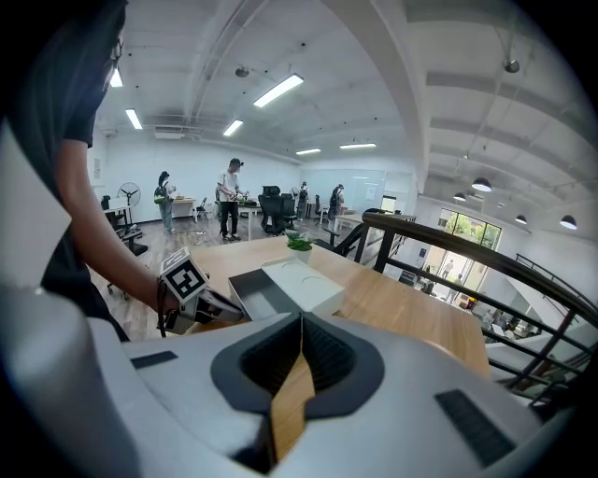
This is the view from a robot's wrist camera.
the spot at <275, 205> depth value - 2.35 m
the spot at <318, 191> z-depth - 5.94 m
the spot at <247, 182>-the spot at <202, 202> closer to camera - the spot at <202, 202>
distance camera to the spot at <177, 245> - 2.34 m
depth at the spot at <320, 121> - 3.96 m
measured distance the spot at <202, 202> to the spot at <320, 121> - 4.93 m
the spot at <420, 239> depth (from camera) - 0.61 m
